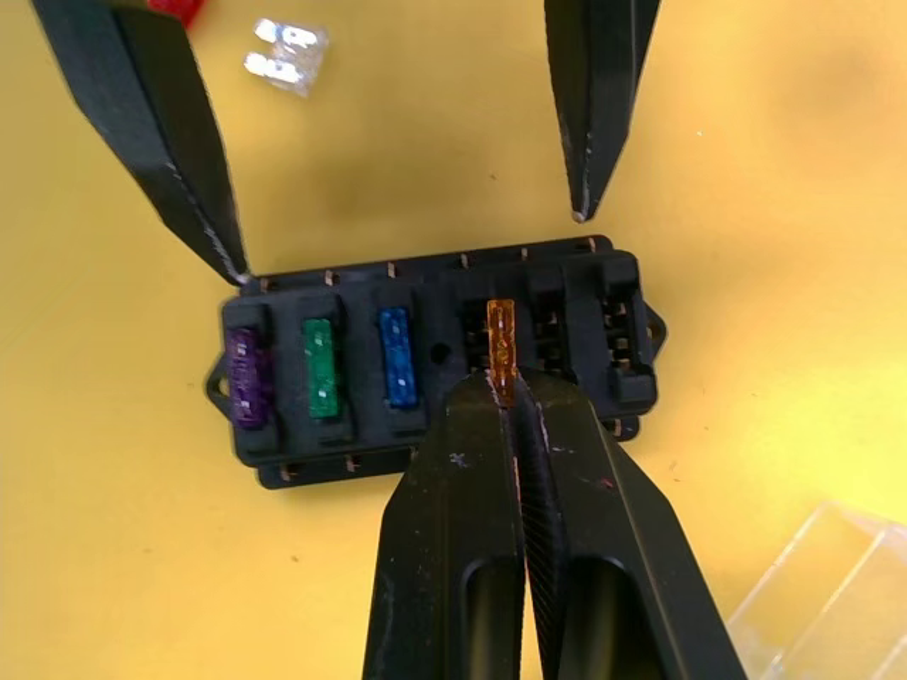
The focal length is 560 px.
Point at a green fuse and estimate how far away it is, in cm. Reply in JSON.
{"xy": [316, 329], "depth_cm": 11.8}
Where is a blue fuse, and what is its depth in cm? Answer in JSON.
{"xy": [391, 318], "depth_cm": 11.8}
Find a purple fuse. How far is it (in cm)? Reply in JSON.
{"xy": [250, 407], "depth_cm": 11.6}
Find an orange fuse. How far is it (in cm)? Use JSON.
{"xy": [502, 322], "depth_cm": 10.8}
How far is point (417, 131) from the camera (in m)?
0.14
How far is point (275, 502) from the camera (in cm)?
13.4
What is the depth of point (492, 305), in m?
0.11
